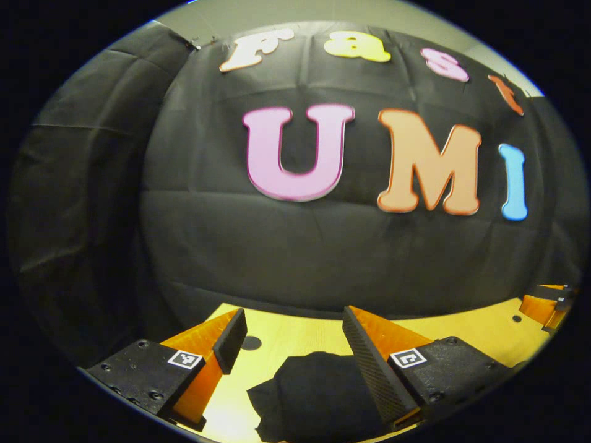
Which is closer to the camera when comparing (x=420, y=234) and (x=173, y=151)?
(x=420, y=234)

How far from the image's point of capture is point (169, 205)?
1.735ft

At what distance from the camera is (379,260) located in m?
0.456

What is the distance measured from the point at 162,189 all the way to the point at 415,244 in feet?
2.524

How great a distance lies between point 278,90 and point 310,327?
0.730 meters

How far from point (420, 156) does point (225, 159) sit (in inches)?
19.82

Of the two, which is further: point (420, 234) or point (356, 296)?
point (356, 296)

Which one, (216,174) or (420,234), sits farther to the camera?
(216,174)

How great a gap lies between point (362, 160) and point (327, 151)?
85 mm

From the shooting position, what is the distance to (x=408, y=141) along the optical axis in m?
0.377

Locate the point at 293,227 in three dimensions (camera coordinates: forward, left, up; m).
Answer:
(0.475, 0.006, -0.018)

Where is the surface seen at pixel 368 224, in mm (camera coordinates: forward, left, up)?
(440, -172, -9)

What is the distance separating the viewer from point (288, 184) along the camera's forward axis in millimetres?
463

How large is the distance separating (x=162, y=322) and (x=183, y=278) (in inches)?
13.12

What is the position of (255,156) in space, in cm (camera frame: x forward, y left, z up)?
(47.3, 10.4, 19.0)

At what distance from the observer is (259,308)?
0.536 m

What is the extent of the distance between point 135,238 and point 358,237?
0.737 metres

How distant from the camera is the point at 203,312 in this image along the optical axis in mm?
576

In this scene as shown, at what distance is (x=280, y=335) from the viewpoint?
380mm

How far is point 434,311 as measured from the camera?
0.423 metres

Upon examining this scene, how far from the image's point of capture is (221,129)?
0.487m
